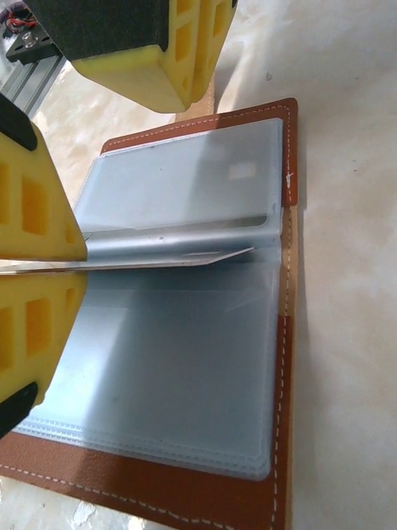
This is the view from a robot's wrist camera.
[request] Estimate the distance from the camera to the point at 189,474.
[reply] Roughly 3.5 inches from the viewpoint.
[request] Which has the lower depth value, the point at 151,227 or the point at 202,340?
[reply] That's the point at 202,340.
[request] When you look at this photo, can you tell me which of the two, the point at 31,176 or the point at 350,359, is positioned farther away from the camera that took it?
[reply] Looks like the point at 350,359.
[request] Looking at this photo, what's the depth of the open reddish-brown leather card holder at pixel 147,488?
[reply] Approximately 3.6 inches.
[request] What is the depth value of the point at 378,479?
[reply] Looks like 3.1 inches.
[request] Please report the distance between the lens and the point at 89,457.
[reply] Around 4.0 inches.
